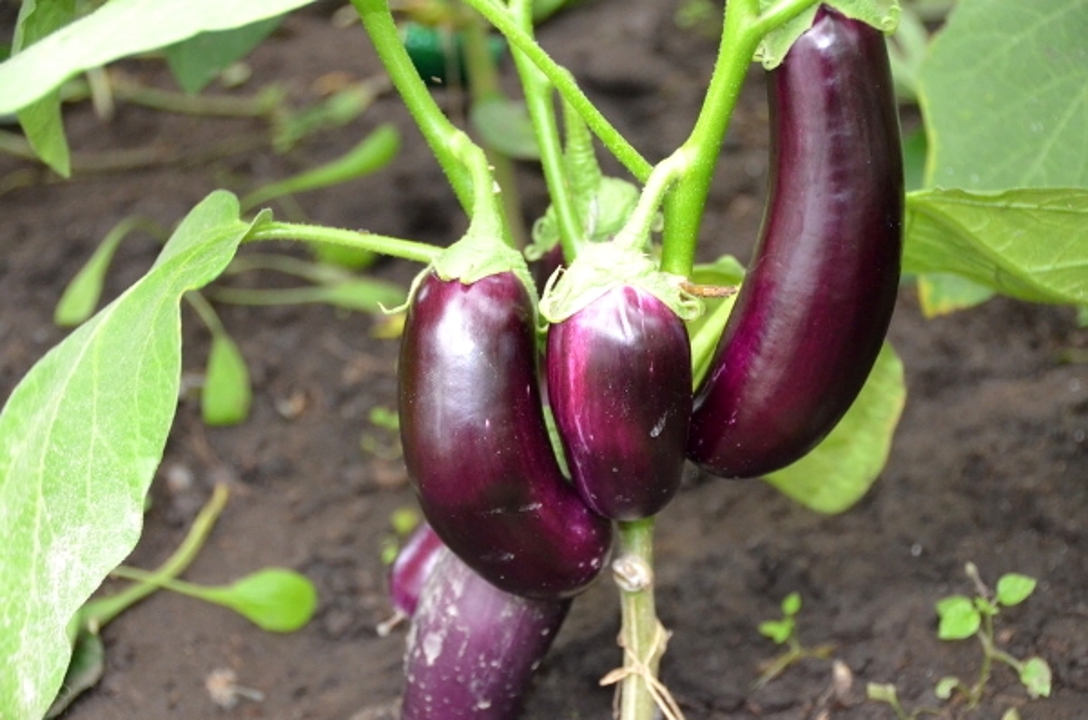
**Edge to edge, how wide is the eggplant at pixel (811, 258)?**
2.0 inches

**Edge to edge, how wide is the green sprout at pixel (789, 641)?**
1.2 inches

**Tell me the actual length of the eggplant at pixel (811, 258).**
6.2 inches

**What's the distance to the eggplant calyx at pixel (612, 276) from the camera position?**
24.9 inches

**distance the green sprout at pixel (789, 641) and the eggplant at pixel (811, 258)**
9.2 inches

